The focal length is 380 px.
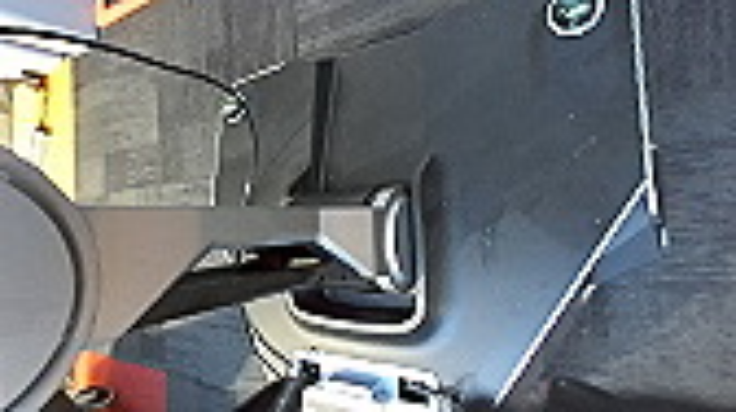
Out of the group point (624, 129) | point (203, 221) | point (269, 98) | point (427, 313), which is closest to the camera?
point (203, 221)

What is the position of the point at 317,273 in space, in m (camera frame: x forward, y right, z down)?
(0.357, -0.037, 0.060)

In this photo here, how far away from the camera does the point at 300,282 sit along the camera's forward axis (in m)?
0.34

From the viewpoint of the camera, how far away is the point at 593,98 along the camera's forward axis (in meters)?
0.40

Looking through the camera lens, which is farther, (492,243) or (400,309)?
(400,309)

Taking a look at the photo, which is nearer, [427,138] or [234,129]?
[427,138]

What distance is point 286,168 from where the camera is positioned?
61.9 cm

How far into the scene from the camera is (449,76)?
49.1 cm

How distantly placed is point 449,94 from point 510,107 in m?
0.08

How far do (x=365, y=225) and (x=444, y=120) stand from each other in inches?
7.49

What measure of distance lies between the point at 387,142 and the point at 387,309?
0.778 feet

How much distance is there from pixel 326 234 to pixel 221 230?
0.369ft

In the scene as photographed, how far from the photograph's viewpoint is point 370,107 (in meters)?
0.59

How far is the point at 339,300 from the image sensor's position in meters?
0.57

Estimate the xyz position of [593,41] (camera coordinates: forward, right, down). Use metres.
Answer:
(0.405, 0.252, -0.179)

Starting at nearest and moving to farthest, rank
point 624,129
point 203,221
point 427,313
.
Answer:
point 203,221 < point 624,129 < point 427,313

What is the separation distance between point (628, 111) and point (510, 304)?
23.1 cm

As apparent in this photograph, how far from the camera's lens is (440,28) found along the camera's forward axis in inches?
19.98

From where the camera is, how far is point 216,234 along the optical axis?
10.12 inches

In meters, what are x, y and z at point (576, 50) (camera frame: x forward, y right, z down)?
(0.413, 0.238, -0.173)

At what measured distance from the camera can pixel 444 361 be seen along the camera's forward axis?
44.8 cm

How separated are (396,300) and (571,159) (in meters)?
0.28

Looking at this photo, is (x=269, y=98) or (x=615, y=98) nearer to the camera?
(x=615, y=98)
